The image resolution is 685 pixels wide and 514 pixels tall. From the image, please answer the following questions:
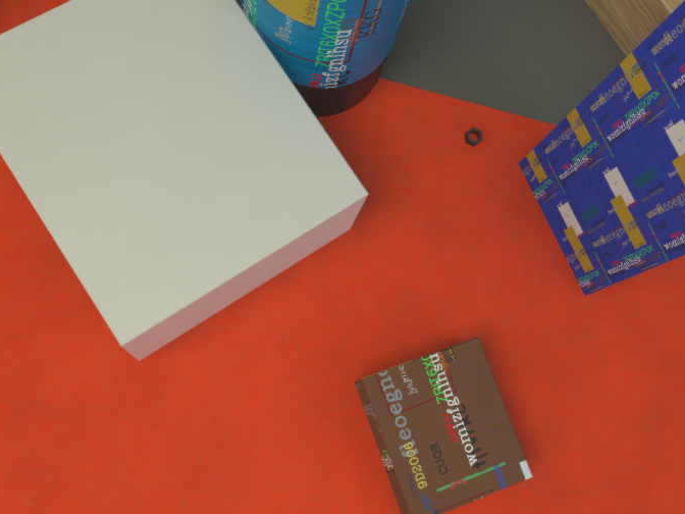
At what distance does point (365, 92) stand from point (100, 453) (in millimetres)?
250

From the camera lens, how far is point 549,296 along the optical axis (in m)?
0.460

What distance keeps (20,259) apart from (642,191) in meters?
0.325

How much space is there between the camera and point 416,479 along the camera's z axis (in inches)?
15.66

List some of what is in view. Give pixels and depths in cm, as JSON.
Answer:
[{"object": "box", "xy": [160, 155], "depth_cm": 37.6}]

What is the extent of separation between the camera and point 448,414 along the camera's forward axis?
40.7 cm

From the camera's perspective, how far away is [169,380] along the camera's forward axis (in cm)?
42.1

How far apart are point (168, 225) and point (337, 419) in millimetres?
144

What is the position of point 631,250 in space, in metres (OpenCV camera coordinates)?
(0.149, -0.003, 0.398)

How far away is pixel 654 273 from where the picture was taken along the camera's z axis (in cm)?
47.2

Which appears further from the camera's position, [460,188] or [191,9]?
[460,188]

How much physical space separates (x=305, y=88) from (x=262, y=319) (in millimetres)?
131

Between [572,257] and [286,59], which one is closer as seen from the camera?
[286,59]

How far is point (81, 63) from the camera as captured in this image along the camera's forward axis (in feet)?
1.250

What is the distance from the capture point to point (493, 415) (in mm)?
411

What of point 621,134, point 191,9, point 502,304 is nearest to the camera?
point 621,134

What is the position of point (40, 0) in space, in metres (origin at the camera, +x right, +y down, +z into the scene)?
(-0.178, -0.151, 0.460)

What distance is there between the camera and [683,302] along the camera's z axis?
1.544ft
